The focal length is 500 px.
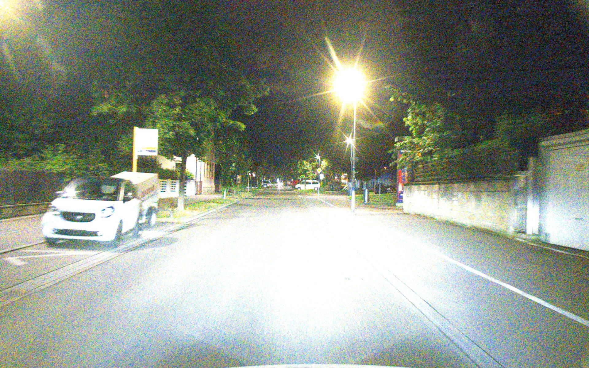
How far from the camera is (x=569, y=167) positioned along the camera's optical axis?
1165 centimetres

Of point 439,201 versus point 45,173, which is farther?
point 439,201

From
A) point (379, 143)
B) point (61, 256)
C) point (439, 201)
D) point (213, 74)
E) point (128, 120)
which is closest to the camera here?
point (61, 256)

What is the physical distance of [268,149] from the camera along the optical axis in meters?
71.2

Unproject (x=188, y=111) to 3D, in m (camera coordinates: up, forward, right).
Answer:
(2.77, 20.82, -4.65)

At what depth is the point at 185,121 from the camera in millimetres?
20310

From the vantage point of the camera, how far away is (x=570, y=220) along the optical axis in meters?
11.6

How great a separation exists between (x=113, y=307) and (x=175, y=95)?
52.4 feet

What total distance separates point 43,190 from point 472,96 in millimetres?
16089

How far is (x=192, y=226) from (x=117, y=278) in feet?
31.7

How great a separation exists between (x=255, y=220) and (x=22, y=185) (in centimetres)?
882

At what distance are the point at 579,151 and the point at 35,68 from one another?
1063 inches

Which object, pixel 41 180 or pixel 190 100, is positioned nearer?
pixel 41 180

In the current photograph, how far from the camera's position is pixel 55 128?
2345cm

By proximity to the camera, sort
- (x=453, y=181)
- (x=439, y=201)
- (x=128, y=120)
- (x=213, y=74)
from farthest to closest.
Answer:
1. (x=128, y=120)
2. (x=213, y=74)
3. (x=439, y=201)
4. (x=453, y=181)

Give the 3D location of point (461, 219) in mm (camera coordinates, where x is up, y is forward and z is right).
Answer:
(-1291, 17411, 5698)

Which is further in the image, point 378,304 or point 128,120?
point 128,120

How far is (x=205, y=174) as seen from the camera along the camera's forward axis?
55.3 meters

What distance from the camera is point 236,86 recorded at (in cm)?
2320

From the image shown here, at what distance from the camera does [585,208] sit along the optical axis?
36.2 ft

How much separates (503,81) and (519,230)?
10091mm

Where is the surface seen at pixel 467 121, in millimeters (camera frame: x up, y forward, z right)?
(2168, 18833, 6373)

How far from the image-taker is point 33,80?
82.5 ft
